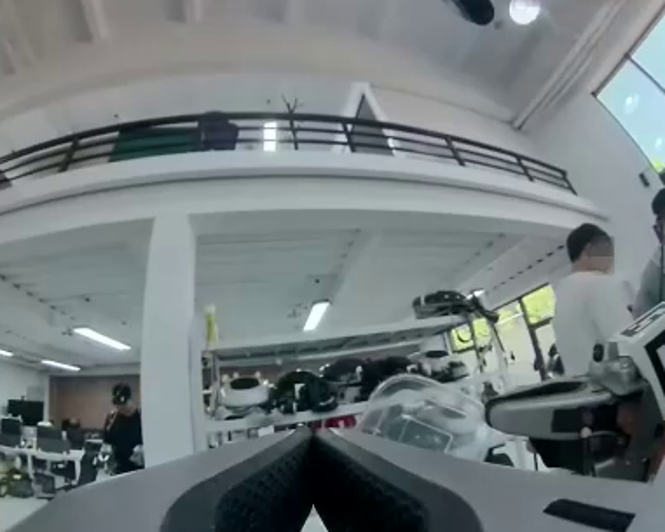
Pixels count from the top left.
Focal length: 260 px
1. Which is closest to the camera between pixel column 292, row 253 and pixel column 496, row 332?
pixel column 496, row 332
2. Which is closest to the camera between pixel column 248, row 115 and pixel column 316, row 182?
pixel column 316, row 182
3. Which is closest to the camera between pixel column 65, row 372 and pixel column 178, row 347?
pixel column 178, row 347
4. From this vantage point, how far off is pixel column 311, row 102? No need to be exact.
4.6m
